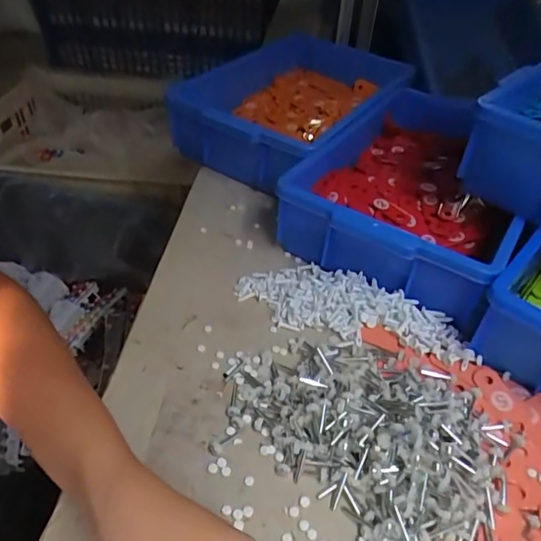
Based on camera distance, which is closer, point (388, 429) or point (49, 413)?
point (49, 413)

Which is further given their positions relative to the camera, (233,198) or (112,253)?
(112,253)

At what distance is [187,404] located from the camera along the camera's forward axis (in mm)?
413

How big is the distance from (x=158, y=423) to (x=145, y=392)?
3.2 cm

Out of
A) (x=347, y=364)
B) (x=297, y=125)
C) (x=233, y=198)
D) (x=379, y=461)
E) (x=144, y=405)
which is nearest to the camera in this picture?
(x=379, y=461)

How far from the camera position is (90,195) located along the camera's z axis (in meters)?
1.11

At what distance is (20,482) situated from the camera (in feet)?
1.52

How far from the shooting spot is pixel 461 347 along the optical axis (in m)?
0.46

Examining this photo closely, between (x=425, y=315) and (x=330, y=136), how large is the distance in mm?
263

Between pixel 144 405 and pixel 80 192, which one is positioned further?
pixel 80 192

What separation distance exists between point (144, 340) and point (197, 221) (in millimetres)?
188

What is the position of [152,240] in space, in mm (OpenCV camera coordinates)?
(-261, -67, 1052)

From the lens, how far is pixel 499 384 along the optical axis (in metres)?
0.43

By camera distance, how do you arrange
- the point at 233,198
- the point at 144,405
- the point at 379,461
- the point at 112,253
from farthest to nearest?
1. the point at 112,253
2. the point at 233,198
3. the point at 144,405
4. the point at 379,461

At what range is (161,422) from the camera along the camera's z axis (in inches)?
15.82

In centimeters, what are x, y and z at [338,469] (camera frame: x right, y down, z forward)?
(5.3, 15.7, 37.3)

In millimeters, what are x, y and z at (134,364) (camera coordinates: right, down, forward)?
(-125, 87, 436)

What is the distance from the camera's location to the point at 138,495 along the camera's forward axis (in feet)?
0.91

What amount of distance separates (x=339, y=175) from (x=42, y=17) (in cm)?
140.2

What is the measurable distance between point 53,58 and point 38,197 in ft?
2.43

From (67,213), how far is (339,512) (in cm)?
96.2

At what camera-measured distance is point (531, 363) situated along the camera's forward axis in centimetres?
42.5

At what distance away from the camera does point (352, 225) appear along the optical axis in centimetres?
46.6
